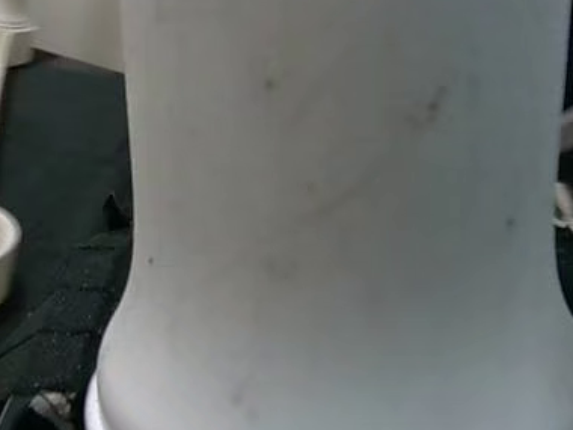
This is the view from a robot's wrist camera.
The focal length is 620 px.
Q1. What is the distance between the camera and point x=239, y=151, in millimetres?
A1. 55 millimetres

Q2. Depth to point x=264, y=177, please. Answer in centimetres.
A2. 5.5 centimetres

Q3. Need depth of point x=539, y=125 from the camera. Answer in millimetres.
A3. 60 millimetres

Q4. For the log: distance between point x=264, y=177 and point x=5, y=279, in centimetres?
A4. 26.3 centimetres

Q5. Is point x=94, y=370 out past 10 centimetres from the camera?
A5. nope

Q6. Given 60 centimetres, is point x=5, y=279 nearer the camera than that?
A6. yep

